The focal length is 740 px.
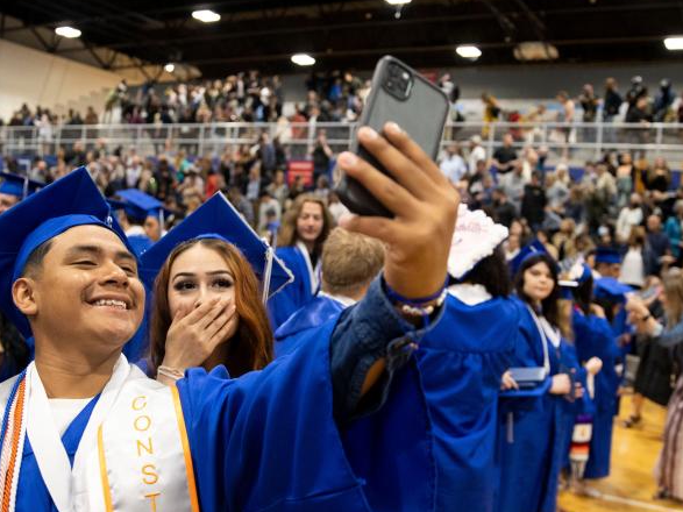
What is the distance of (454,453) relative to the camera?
3211mm

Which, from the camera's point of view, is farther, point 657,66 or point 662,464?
point 657,66

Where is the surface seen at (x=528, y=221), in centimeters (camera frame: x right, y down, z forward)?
(290, -53, 1147)

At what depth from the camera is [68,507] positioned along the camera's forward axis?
3.91ft

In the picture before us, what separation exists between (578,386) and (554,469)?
1.83 ft

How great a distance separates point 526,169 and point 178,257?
11055 millimetres

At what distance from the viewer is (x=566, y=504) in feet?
18.5

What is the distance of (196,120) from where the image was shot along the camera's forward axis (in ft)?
65.3

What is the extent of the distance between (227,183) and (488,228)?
12507 mm

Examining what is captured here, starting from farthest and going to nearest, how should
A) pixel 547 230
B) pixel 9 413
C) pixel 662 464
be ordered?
pixel 547 230 > pixel 662 464 > pixel 9 413

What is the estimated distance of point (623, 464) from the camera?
677 cm

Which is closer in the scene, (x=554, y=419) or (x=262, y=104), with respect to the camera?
(x=554, y=419)

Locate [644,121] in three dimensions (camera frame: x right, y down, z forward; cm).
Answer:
(578, -256, 1418)

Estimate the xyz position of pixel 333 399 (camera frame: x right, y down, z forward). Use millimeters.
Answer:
(-12, 204, 1045)

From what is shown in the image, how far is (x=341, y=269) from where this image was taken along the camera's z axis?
8.82ft

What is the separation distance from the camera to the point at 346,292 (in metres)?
2.71

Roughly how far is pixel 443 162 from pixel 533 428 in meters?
9.32

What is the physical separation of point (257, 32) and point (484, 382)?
861 inches

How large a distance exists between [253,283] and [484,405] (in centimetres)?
156

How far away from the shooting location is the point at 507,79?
23.7 meters

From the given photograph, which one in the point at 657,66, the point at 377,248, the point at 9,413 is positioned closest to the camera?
the point at 9,413

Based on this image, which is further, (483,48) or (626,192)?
(483,48)

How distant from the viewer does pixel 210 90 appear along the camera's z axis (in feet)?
69.5
